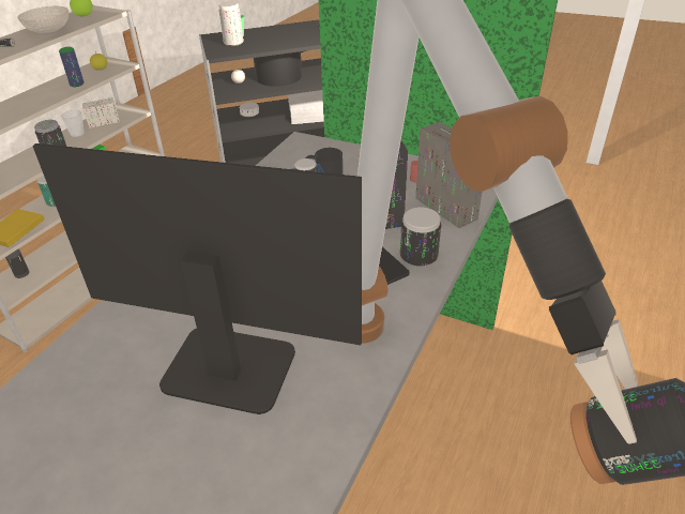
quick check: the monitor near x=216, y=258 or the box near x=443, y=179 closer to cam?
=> the monitor
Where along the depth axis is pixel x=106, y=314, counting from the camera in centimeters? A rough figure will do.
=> 122 cm
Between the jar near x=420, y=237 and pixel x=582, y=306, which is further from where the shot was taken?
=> the jar near x=420, y=237
